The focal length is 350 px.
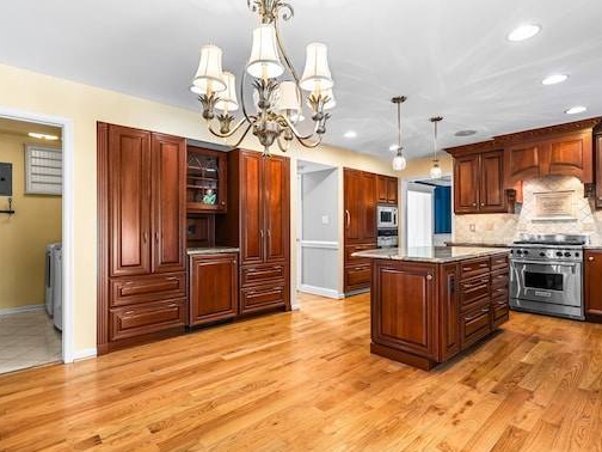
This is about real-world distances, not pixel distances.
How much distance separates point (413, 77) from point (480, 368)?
248 centimetres

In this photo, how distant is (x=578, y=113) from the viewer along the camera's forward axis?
4.09 m

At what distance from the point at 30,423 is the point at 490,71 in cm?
409

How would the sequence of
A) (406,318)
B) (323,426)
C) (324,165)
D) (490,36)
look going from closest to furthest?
(323,426) < (490,36) < (406,318) < (324,165)

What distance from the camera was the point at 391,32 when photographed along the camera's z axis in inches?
92.7

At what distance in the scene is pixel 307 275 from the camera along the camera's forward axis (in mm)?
6158

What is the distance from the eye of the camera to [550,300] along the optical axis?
4459mm

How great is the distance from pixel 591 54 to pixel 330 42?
1.99 m

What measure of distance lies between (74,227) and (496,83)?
3959 millimetres

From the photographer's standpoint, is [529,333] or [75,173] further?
[529,333]

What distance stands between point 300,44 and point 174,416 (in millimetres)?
2577

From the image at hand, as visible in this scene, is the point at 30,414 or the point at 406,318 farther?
the point at 406,318

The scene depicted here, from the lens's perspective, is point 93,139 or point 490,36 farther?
point 93,139

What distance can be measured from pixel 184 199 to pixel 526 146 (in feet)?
14.9

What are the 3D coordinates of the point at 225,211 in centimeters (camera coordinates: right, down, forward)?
(-97, -19, 444)

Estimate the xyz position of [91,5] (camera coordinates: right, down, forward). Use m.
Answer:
(-1.21, -1.27, 2.03)

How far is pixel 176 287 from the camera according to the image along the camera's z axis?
143 inches

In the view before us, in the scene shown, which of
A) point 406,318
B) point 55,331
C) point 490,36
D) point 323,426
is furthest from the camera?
point 55,331

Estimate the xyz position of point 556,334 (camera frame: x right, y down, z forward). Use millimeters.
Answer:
(2725, 1162, 3766)

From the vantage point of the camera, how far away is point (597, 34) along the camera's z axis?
2.41 meters

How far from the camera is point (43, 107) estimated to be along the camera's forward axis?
2.88 meters

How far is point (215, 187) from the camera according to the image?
4445 mm

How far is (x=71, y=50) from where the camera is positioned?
2.53 m
